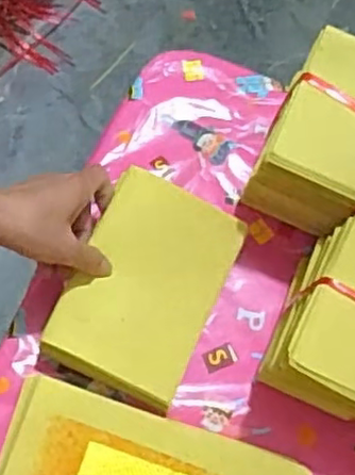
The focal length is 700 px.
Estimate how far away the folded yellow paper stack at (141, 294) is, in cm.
57.8
